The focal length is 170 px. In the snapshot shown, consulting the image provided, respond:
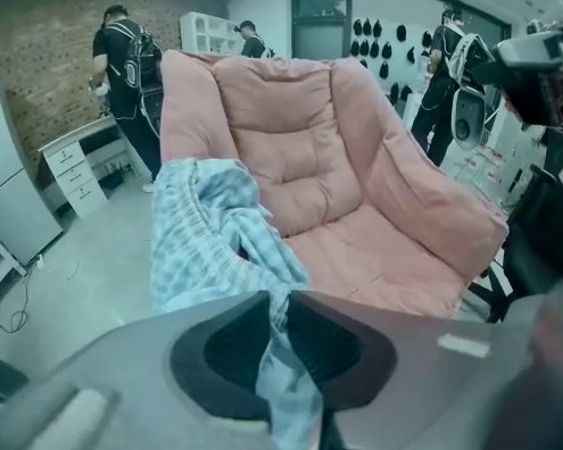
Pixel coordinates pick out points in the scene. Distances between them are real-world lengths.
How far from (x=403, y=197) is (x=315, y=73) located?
44.2cm

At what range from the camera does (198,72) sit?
0.267 m

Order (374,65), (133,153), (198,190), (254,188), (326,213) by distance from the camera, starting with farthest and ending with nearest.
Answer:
1. (374,65)
2. (133,153)
3. (326,213)
4. (254,188)
5. (198,190)

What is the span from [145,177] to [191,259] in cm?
202.4

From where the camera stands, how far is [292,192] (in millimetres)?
463

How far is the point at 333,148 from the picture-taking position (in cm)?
47.8

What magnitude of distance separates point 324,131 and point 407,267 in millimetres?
446

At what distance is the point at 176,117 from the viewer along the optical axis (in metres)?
0.227

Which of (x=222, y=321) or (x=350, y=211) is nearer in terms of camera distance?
(x=222, y=321)

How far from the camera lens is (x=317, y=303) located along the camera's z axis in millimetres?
90

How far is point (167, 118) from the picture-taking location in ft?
0.732

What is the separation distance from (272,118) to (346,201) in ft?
1.053

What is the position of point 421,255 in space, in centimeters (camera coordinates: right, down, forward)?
(35.2, 8.5, 36.6)

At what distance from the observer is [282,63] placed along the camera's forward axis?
13.89 inches

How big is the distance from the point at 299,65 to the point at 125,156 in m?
2.203

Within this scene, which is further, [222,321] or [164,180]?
[164,180]

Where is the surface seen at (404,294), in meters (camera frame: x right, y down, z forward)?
(0.278, 0.166, 0.336)

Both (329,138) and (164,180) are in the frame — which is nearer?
(164,180)

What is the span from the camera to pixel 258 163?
402 millimetres

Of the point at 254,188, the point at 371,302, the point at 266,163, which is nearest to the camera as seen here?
the point at 254,188

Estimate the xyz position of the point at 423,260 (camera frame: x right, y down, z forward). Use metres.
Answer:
(0.352, 0.098, 0.357)

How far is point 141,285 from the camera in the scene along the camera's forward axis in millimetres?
743

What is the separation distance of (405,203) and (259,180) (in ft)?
1.268
